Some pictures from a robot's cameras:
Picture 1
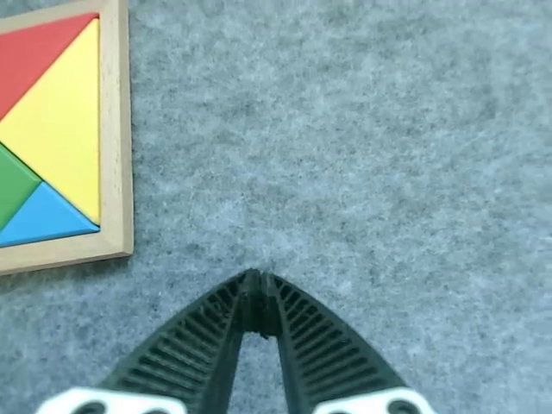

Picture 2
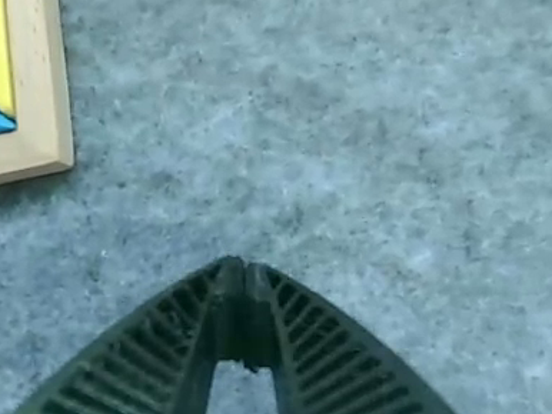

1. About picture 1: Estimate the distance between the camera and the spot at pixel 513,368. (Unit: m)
around 0.127 m
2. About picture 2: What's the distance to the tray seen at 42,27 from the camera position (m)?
around 0.148 m
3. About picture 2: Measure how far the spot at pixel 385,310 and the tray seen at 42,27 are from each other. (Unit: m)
around 0.100 m
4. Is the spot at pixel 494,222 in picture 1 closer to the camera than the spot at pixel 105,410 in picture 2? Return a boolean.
false
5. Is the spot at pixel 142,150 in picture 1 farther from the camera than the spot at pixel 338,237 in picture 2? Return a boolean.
true
